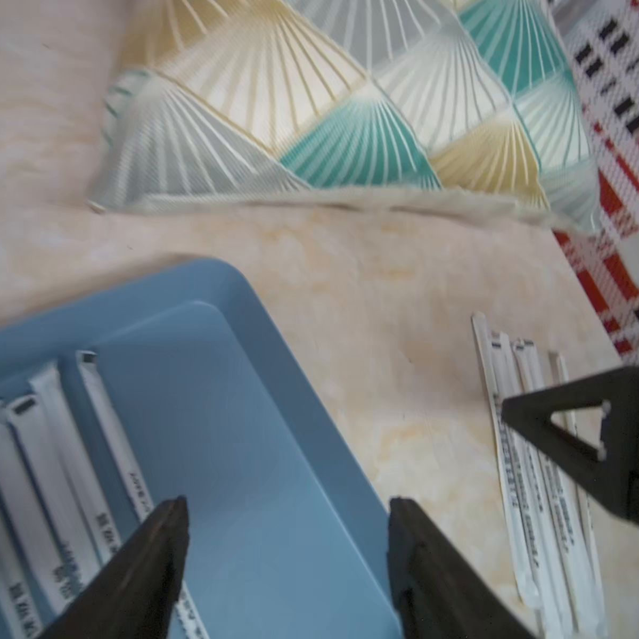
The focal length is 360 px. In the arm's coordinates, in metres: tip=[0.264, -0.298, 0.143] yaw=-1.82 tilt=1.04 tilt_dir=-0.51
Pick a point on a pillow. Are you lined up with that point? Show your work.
Pillow: at (398, 103)
Going straight down, the gripper lands at: (190, 526)
Gap right in the picture ~ 0.075 m
Gap up in the picture ~ 0.214 m
Picture right, in the arm's axes = (cos(yaw), sin(yaw)) = (cos(-1.82), sin(-1.82)) = (-0.247, -0.969)
Picture up, in the arm's axes = (-sin(yaw), cos(yaw)) = (0.969, -0.247)
Move = gap right * picture right + gap up * picture up = 0.075 * (-0.247, -0.969) + 0.214 * (0.969, -0.247) = (0.189, -0.126) m
Target = tip + move = (0.264, -0.298) + (0.189, -0.126) = (0.453, -0.424) m
Length of the move = sqrt(0.189**2 + (-0.126)**2) = 0.227 m
Lined up (within 0.02 m)? 0.227 >= 0.02, so no
